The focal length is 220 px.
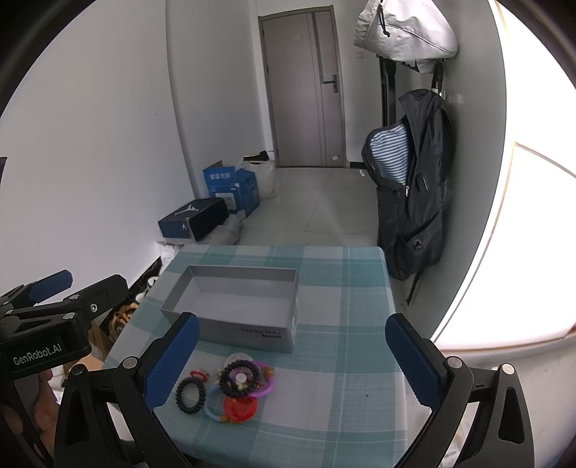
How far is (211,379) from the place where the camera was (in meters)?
0.24

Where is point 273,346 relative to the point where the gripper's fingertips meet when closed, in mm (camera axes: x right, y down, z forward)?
(-27, 84, 129)

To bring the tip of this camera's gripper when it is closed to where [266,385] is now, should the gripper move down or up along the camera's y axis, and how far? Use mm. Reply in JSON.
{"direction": "down", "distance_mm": 121}

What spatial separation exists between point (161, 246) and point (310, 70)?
2241mm

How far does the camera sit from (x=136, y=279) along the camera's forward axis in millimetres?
957

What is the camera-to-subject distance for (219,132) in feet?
5.05

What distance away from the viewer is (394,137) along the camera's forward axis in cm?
39.9

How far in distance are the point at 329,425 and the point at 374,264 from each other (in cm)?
28.1

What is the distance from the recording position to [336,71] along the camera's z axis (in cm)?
174.7

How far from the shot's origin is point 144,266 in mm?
1006

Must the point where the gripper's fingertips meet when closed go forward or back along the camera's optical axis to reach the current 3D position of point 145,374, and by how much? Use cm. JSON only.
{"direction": "back", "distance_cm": 7.5}

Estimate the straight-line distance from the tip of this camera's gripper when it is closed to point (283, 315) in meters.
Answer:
0.20

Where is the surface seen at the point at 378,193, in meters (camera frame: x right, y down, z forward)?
(0.209, -0.137, 0.508)

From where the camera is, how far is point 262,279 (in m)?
0.33

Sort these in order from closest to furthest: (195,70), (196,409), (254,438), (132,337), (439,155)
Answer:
1. (254,438)
2. (196,409)
3. (132,337)
4. (439,155)
5. (195,70)

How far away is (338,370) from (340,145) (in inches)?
96.89

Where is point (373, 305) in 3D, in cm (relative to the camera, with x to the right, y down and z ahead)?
(12.0, 8.4, 31.1)

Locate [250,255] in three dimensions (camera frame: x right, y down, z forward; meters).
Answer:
(-0.088, 0.012, 0.443)

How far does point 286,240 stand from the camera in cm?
127.3

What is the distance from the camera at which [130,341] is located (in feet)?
0.91

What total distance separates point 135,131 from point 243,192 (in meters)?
0.83

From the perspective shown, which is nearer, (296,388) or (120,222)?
(296,388)

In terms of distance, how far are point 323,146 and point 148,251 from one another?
209.1 centimetres

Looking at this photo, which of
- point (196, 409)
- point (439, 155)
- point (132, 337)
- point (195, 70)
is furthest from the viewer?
point (195, 70)

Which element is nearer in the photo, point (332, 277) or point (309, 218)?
point (332, 277)

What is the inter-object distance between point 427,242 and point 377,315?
0.862ft

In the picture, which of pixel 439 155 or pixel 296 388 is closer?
pixel 296 388
